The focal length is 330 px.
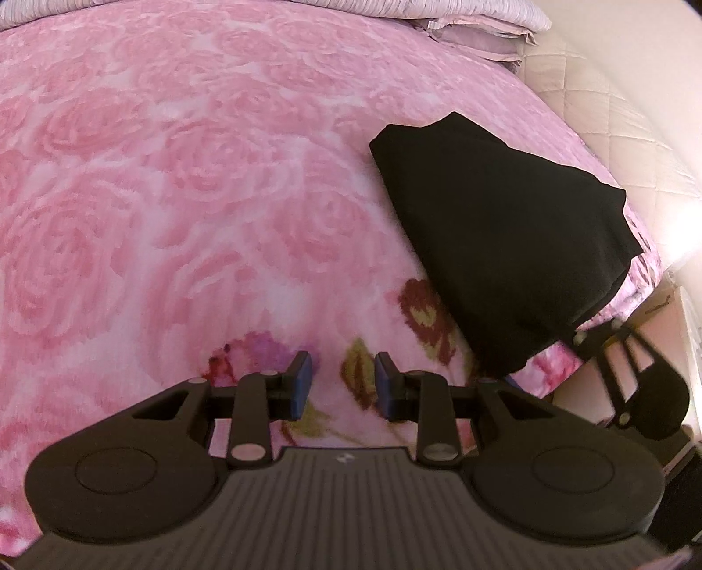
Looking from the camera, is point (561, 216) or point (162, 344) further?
point (561, 216)

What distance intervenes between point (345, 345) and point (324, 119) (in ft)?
0.75

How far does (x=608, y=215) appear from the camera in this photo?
0.38m

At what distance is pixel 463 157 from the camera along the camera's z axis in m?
0.28

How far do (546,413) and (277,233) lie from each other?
0.18 meters

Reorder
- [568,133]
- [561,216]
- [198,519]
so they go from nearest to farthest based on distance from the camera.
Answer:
1. [198,519]
2. [561,216]
3. [568,133]

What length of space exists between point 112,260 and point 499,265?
26.6cm

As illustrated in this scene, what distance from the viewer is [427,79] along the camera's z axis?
49.7 cm

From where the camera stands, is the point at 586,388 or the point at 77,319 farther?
the point at 586,388

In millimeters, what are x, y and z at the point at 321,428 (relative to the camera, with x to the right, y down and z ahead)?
(-13, 77, 160)

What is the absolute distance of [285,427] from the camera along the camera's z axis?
155mm

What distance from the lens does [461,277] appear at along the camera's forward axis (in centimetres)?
22.4

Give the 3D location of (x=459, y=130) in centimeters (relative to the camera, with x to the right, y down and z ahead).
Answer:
(11.2, -15.0, 29.1)

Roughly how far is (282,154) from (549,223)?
0.867 feet

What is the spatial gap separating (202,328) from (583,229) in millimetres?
410

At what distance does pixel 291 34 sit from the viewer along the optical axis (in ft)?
1.39

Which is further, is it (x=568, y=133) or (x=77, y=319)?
(x=568, y=133)

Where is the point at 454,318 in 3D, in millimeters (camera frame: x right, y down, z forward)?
(75, 26, 219)

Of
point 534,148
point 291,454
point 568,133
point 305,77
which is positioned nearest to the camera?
point 291,454

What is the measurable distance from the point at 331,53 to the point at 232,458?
53.2cm

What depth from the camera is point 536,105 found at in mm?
758

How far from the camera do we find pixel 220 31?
1.181 ft

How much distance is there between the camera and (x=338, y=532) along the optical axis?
4.1 centimetres
